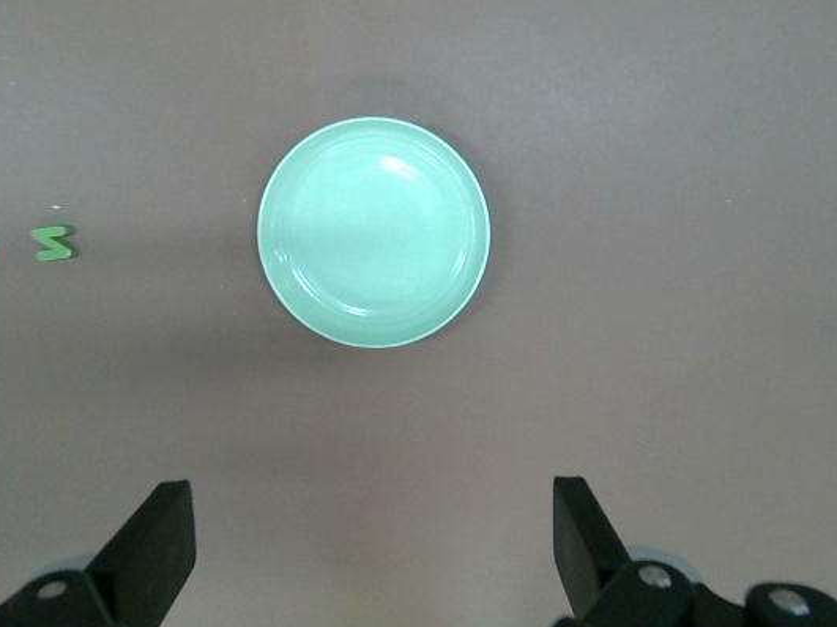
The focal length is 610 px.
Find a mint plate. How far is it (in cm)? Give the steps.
Pixel: (375, 233)
Edges: (257, 232), (491, 232)
Size in the image = 491 − 257 = 234 px
True size ≈ 19.9 cm
Depth = focal length × true size ÷ size in the image = 610 × 19.9 ÷ 234 = 51.9 cm
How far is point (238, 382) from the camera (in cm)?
57.2
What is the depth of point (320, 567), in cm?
60.5
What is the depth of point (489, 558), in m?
0.599
